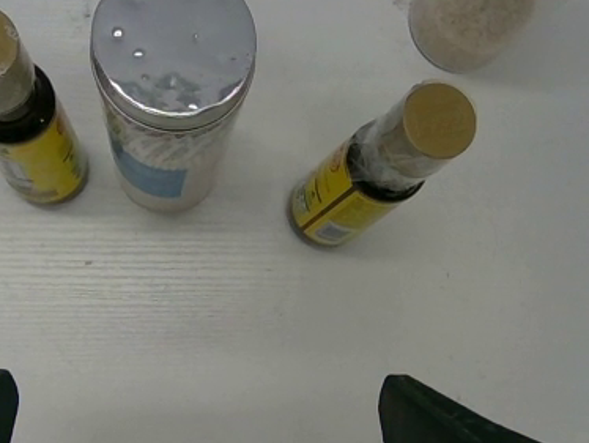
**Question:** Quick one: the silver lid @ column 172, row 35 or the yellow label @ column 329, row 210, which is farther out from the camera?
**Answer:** the yellow label

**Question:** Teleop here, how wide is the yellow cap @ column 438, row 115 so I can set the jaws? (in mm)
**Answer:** 26 millimeters

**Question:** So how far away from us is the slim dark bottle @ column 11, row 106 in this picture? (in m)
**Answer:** 0.219 meters

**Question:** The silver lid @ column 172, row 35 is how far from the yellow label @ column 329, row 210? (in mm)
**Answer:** 121 millimeters

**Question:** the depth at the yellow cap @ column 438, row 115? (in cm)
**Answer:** 21.4 centimeters

